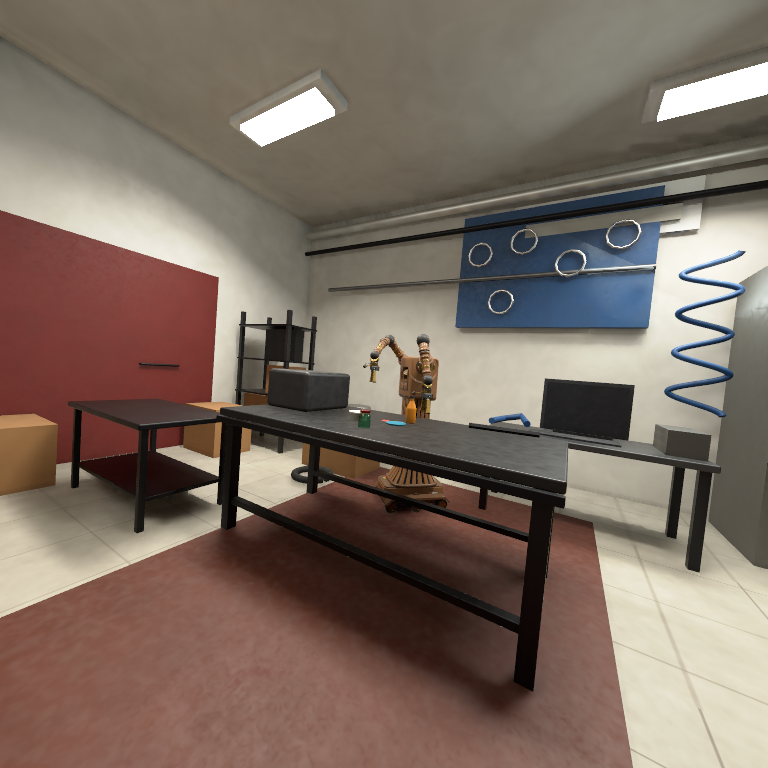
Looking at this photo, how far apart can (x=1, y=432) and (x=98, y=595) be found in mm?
1806

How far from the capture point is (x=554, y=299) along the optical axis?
11.898 ft

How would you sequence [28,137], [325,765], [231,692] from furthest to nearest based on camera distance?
[28,137]
[231,692]
[325,765]

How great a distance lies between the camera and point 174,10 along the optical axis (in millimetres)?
2242

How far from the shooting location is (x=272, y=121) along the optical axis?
119.85 inches

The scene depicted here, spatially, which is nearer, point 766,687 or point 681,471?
point 766,687

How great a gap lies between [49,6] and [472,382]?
4.844m

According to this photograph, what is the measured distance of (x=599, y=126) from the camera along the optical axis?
9.629ft

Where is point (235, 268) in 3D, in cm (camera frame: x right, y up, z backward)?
(-206.8, 160.8, -443.9)

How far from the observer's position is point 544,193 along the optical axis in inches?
143.15

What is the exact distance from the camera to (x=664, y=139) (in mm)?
3023

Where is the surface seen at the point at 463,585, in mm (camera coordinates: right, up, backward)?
(437, -1109, -1754)

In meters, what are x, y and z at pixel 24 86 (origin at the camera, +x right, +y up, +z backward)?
(-3.008, 2.490, -2.668)

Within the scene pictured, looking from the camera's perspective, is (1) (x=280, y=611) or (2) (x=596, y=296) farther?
(2) (x=596, y=296)

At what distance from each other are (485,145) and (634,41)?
129.3 centimetres

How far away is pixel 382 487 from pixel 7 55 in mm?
4649

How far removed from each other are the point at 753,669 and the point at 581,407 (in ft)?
5.672

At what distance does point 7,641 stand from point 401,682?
150.0 cm

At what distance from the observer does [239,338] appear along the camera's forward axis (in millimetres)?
4416

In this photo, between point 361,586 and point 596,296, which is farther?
point 596,296

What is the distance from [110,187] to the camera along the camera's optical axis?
3205 millimetres

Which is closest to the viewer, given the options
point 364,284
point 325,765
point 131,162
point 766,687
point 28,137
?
point 325,765

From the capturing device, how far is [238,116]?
3122 mm
